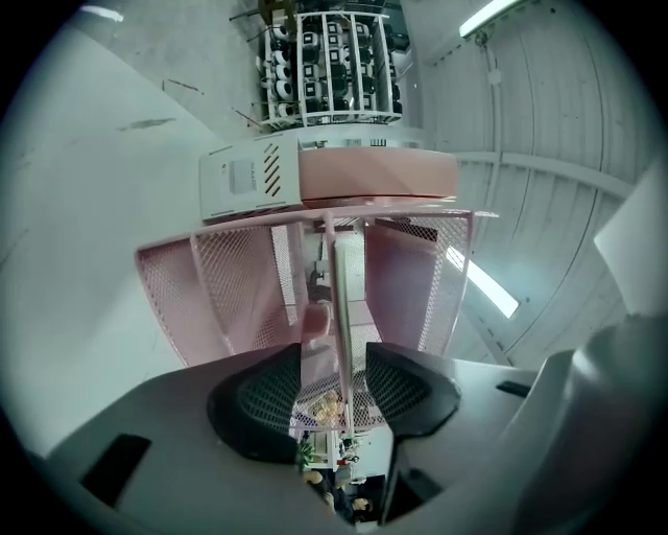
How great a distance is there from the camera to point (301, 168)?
153 millimetres

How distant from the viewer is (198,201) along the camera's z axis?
0.144m

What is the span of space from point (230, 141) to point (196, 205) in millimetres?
1705

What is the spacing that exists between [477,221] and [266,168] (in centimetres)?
257.2

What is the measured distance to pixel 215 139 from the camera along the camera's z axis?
906 mm

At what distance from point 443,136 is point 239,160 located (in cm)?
339.8

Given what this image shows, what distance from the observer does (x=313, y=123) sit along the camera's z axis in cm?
203.9

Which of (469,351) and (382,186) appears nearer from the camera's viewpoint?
(382,186)

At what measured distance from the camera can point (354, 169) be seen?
15.6 cm

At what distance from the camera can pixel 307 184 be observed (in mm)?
158

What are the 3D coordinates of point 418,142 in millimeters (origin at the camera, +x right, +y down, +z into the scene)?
(1498, -2246, 2211)

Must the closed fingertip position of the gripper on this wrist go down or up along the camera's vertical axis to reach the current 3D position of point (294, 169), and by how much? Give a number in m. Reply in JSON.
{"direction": "up", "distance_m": 0.155}

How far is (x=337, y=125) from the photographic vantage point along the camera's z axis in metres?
2.088

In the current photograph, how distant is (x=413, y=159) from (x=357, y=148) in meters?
0.068

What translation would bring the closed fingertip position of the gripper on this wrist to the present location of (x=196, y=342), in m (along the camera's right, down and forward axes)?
(-0.159, 0.029, 0.020)

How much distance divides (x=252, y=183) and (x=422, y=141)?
342.1 centimetres

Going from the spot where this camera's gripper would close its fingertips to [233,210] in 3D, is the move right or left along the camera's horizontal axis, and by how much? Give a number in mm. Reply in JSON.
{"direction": "left", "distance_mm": 121}

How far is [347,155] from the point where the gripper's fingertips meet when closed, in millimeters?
181

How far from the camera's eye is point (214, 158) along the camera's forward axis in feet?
0.443

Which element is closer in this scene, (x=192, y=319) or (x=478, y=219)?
(x=192, y=319)

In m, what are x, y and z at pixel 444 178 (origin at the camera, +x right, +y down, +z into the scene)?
(0.137, -0.112, 0.159)

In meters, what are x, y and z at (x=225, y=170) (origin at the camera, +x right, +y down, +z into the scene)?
(-0.123, -0.108, 0.140)

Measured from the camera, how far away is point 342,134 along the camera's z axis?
2.178m

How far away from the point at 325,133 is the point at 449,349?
4371mm
